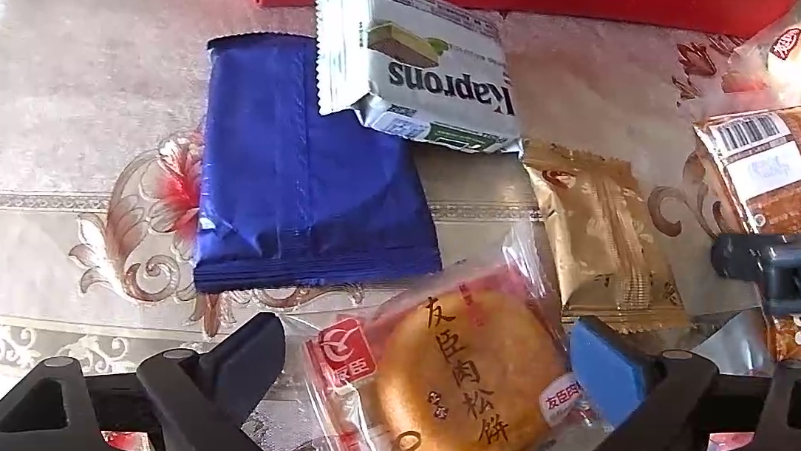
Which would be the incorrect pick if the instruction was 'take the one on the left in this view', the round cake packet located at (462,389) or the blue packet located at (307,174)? The round cake packet
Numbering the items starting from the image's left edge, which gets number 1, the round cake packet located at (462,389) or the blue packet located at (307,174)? The blue packet
